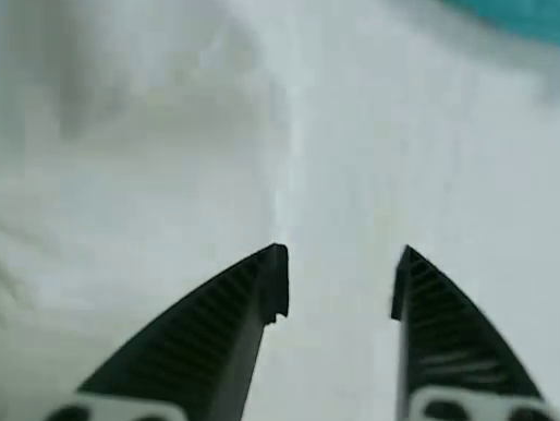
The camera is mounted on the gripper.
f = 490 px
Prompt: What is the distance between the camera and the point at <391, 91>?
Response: Around 20.6 centimeters.

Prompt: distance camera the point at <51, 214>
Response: Around 20.9 centimeters.

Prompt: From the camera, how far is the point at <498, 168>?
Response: Around 21.4 centimeters.

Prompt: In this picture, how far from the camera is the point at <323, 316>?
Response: Around 22.1 centimeters.

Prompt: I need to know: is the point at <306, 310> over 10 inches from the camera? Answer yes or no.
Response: No.

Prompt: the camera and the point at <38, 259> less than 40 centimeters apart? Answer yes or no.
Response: Yes.

